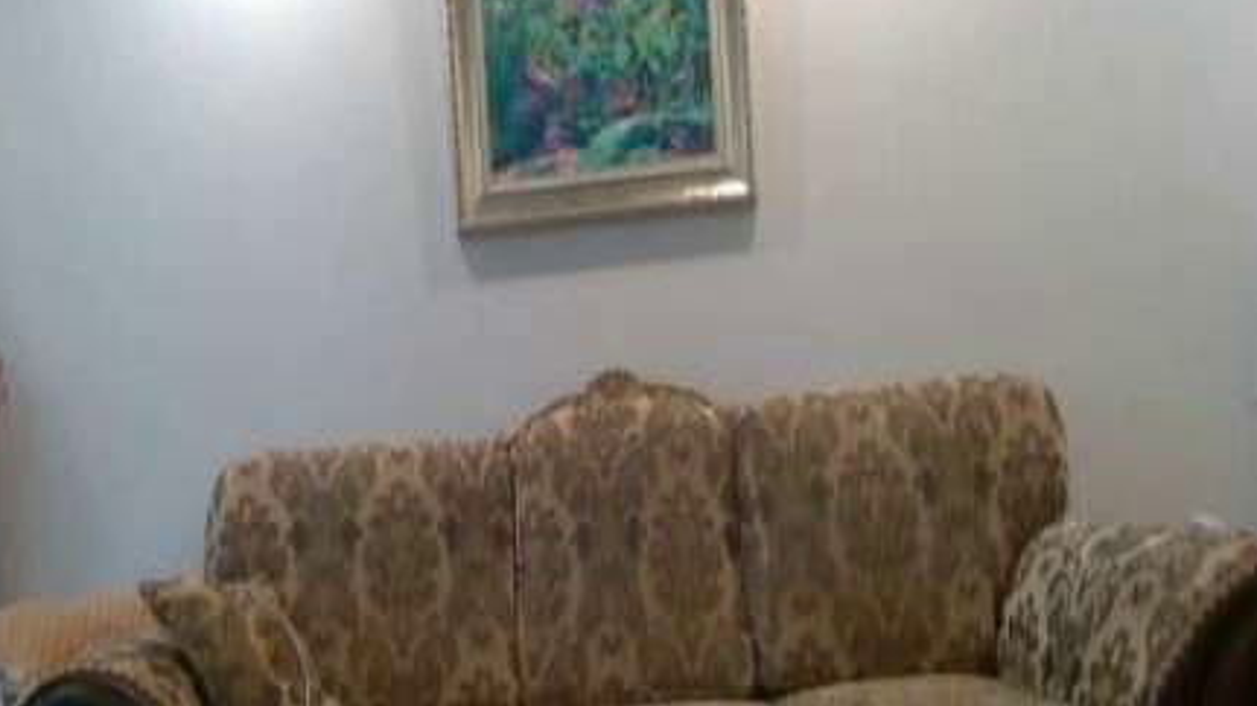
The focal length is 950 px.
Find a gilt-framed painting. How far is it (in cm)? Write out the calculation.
Pixel: (593, 1)
Endpoints: (453, 61), (744, 46)
Apparent size = sqrt((744 - 453)^2 + (61 - 46)^2) = 291 px
Actual size ≈ 78.1 cm
Depth = focal length * actual size / apparent size = 950 * 78.1 / 291 = 255.0 cm
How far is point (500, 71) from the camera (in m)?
2.546
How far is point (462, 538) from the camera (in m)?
2.244
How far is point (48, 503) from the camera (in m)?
2.587
